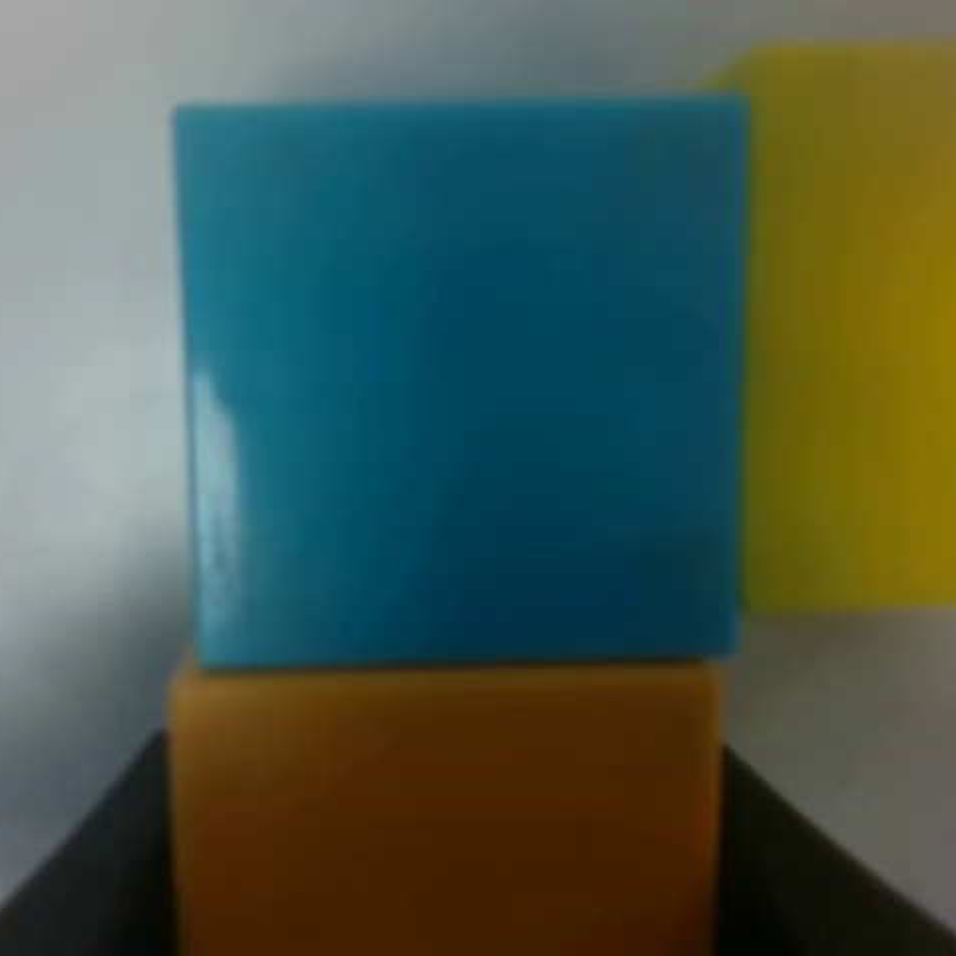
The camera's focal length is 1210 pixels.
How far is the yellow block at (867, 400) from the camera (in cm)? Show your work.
Actual size: about 4.6 cm
Endpoints: (863, 44), (870, 605)
Size in pixels = sqrt((870 - 863)^2 + (605 - 44)^2) = 561 px
Depth = focal length * actual size / size in pixels = 1210 * 4.6 / 561 = 9.9 cm
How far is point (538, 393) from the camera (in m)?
0.091
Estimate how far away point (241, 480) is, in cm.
9.1
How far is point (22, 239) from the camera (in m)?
0.126
